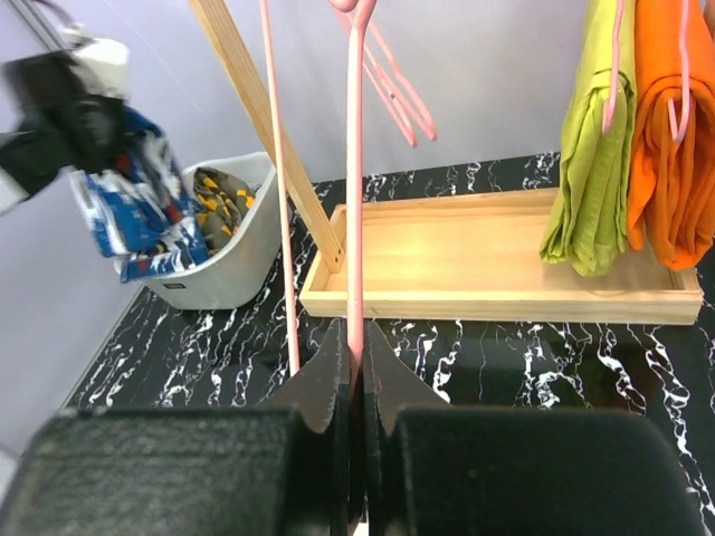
From the lens, the surface at 222,381 is about seventy-four centimetres away.
Measured from the camera, the surface at 406,69 is eighty centimetres away.
Between the surface at 410,94 and the surface at 597,211, the one that lies farther from the camera is the surface at 410,94.
Measured from the camera, the surface at 438,88 is eighty-two centimetres away.
In this image, the depth of the surface at 580,185 is roughly forty-two centimetres.
Relative to the camera, the surface at 230,400 sits at a depth of seventy-one centimetres.
